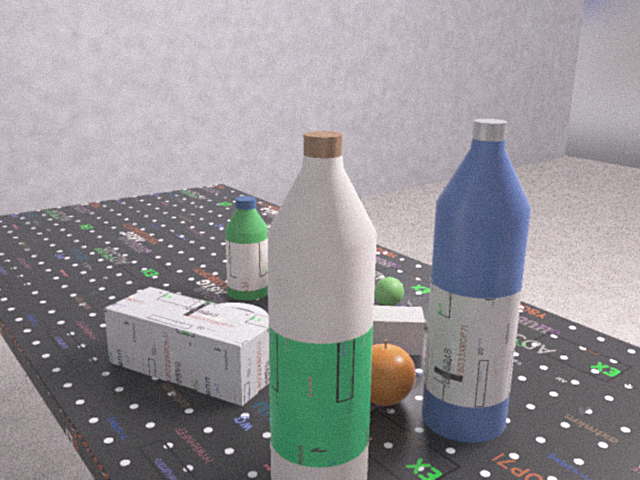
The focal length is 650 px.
The scene depth at the spot at 590,457 is 61.7 cm.
Comparing how far the ball located at 389,291 and the spot at 179,206 are from the camera, the nearer is the ball located at 389,291.
The distance between the camera and the box located at 190,343 comes out to 71.2 cm.
